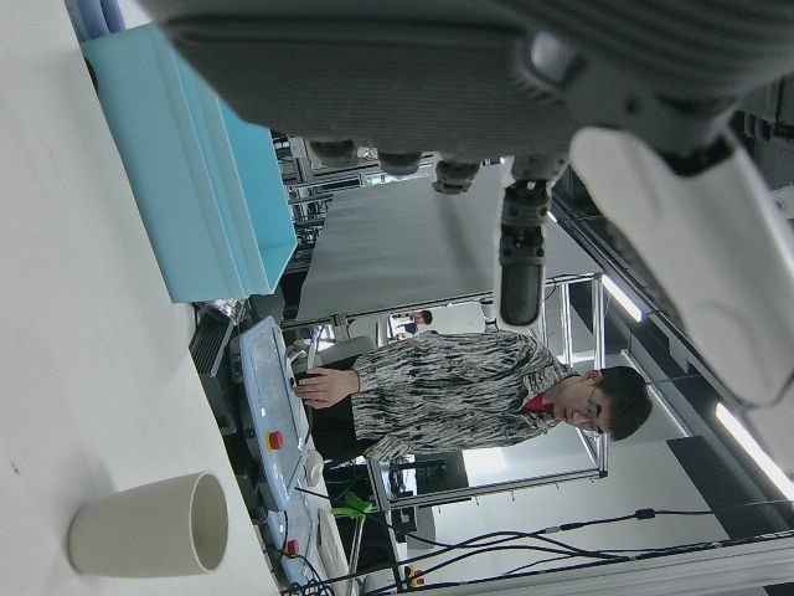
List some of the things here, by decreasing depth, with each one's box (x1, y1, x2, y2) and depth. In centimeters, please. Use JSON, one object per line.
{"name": "red emergency stop button", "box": [267, 431, 284, 451], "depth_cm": 91.0}
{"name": "light blue box", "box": [82, 25, 297, 302], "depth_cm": 64.1}
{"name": "beige cup", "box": [68, 472, 228, 577], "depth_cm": 42.5}

